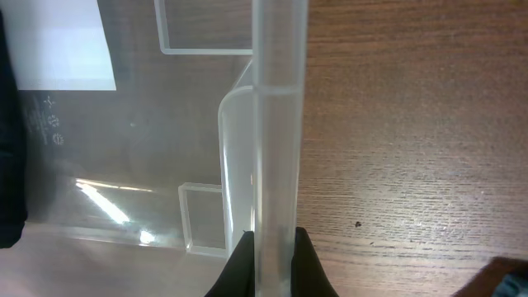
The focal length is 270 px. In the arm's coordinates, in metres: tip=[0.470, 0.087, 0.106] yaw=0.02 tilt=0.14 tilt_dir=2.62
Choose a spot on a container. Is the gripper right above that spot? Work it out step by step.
Container: at (163, 129)
Spot straight below the gripper: (280, 142)
Offset right in the picture ≈ -0.093 m
Offset up in the picture ≈ 0.006 m
Picture right, in the arm's axes = (cos(yaw), sin(yaw)) = (cos(0.02), sin(0.02)) = (1.000, 0.020)
Picture up, in the arm's axes = (-sin(yaw), cos(yaw)) = (-0.020, 1.000)
Move = offset right × picture right + offset up × picture up = -0.093 × (1.000, 0.020) + 0.006 × (-0.020, 1.000) = (-0.093, 0.004) m
Target = tip + move = (0.470, 0.087) + (-0.093, 0.004) = (0.377, 0.091) m
Length of the move = √((-0.093)² + 0.004²) = 0.093 m
Lined up (within 0.02 m)? 0.093 ≥ 0.02, so no
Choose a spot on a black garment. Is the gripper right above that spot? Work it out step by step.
Black garment: at (13, 213)
Spot straight below the gripper: (280, 142)
Offset right in the picture ≈ -0.238 m
Offset up in the picture ≈ -0.075 m
Picture right, in the arm's axes = (cos(yaw), sin(yaw)) = (cos(0.02), sin(0.02)) = (1.000, 0.020)
Picture up, in the arm's axes = (-sin(yaw), cos(yaw)) = (-0.020, 1.000)
Move = offset right × picture right + offset up × picture up = -0.238 × (1.000, 0.020) + (-0.075) × (-0.020, 1.000) = (-0.236, -0.080) m
Target = tip + move = (0.470, 0.087) + (-0.236, -0.080) = (0.234, 0.007) m
Length of the move = √((-0.236)² + (-0.080)²) = 0.249 m
Lined up (within 0.02 m)? 0.249 ≥ 0.02, so no
